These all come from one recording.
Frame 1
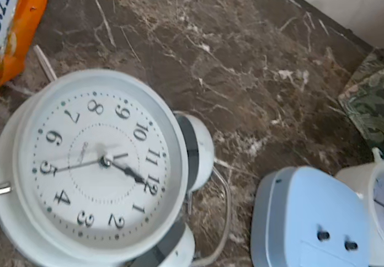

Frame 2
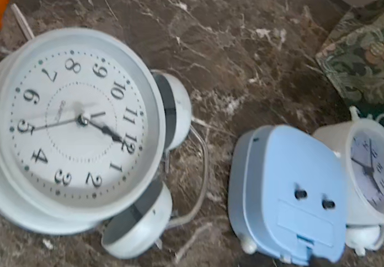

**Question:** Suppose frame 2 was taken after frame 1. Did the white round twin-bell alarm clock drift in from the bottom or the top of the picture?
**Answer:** The bottom.

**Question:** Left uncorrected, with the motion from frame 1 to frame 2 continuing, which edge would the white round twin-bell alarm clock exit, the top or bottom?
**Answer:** Top.

